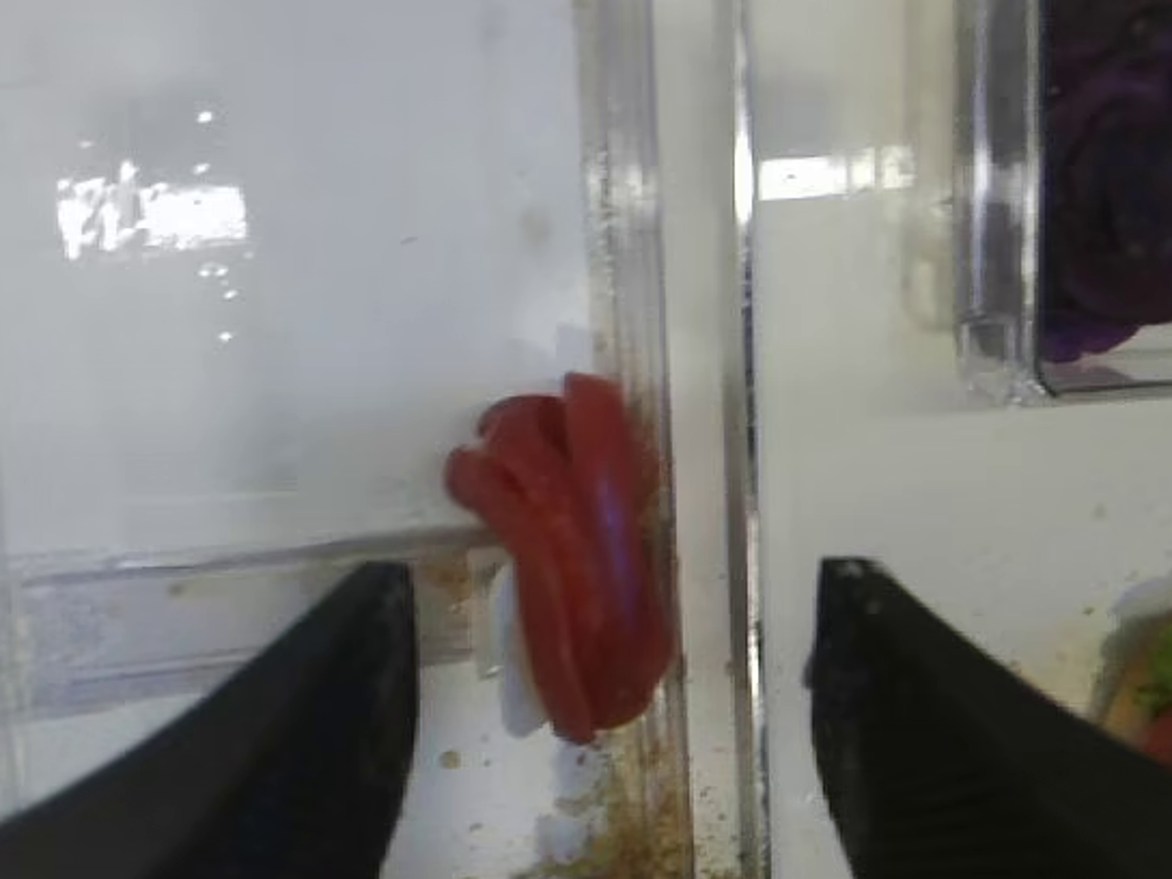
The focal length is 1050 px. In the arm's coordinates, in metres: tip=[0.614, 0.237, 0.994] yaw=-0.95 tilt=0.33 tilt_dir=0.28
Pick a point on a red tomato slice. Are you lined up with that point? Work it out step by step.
Red tomato slice: pixel (481, 485)
Going straight down, the gripper lands at: (550, 484)
Gap right in the image ≈ -0.016 m
Gap up in the image ≈ -0.001 m
Image right, in the arm's axes = (cos(yaw), sin(yaw)) = (cos(-0.95), sin(-0.95)) = (0.582, -0.813)
Image up, in the arm's axes = (-sin(yaw), cos(yaw)) = (0.813, 0.582)
Move = gap right * image right + gap up * image up = -0.016 * (0.582, -0.813) + (-0.001) * (0.813, 0.582) = (-0.010, 0.012) m
Target = tip + move = (0.614, 0.237) + (-0.010, 0.012) = (0.604, 0.249) m
Distance to move = sqrt((-0.010)^2 + 0.012^2) = 0.016 m
Lined up (within 0.02 m)? 0.016 < 0.02, so yes
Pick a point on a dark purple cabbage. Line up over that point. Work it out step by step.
Dark purple cabbage: pixel (1170, 182)
Going straight down, the gripper lands at: (550, 484)
Gap right in the image ≈ 0.155 m
Gap up in the image ≈ 0.071 m
Image right, in the arm's axes = (cos(yaw), sin(yaw)) = (cos(-0.95), sin(-0.95)) = (0.582, -0.813)
Image up, in the arm's axes = (-sin(yaw), cos(yaw)) = (0.813, 0.582)
Move = gap right * image right + gap up * image up = 0.155 * (0.582, -0.813) + 0.071 * (0.813, 0.582) = (0.148, -0.085) m
Target = tip + move = (0.614, 0.237) + (0.148, -0.085) = (0.762, 0.152) m
Distance to move = sqrt(0.148^2 + (-0.085)^2) = 0.171 m
Already lined up (within 0.02 m)? 0.171 >= 0.02, so no
